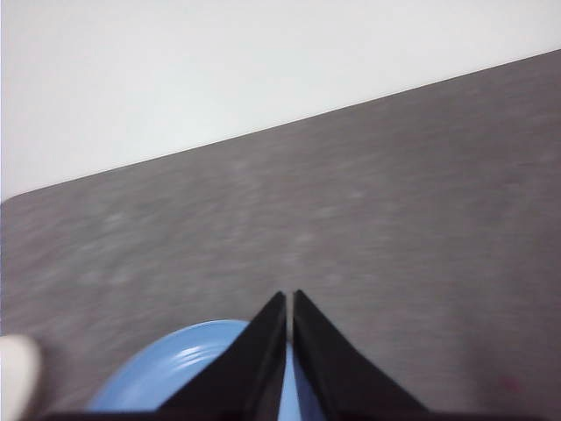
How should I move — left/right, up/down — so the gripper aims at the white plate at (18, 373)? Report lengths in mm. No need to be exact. 278 mm to the left / 233 mm down
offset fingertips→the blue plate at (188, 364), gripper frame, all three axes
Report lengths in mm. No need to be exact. 90 mm to the left / 188 mm down / 179 mm forward
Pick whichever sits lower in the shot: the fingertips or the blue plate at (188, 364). The blue plate at (188, 364)
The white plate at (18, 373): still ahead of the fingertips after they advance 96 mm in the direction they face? Yes
